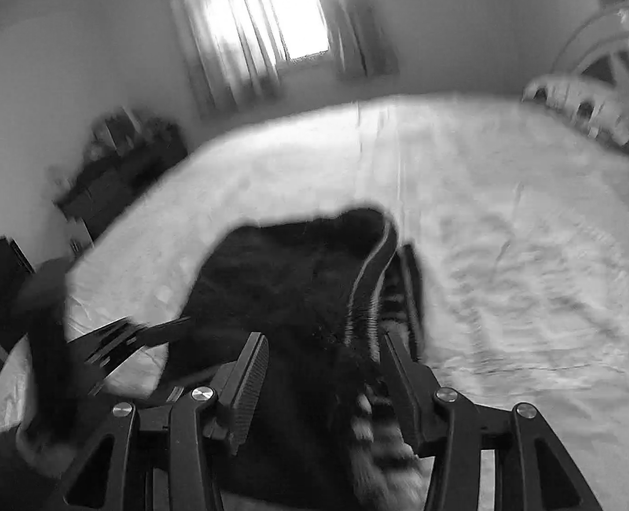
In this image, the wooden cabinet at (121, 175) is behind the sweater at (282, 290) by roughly 1357 millimetres.
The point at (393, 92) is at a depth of 1676 millimetres.
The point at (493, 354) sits 193 millimetres from the camera.
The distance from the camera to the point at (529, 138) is 473 millimetres.
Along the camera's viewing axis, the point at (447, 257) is 296 millimetres out.
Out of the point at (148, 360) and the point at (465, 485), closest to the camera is the point at (465, 485).
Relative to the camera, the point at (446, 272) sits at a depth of 281 millimetres.
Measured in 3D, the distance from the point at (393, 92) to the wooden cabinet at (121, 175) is 2038 millimetres.
